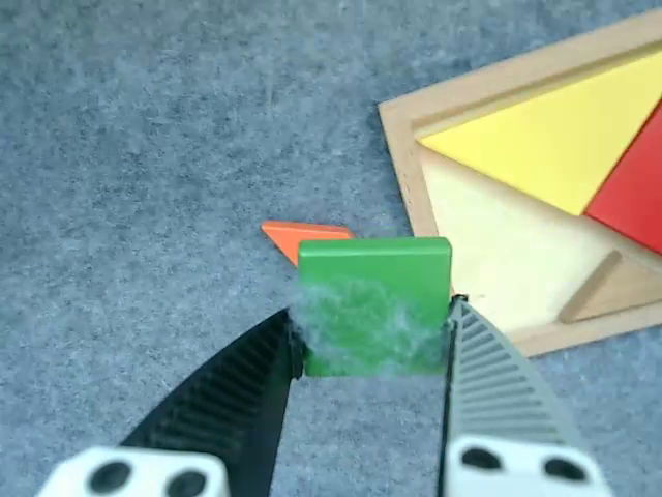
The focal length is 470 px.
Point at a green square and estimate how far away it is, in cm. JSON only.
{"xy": [370, 311], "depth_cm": 11.4}
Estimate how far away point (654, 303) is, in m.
0.18
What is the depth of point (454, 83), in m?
0.16
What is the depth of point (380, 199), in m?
0.18
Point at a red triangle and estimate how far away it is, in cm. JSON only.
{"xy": [286, 233], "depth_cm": 17.9}
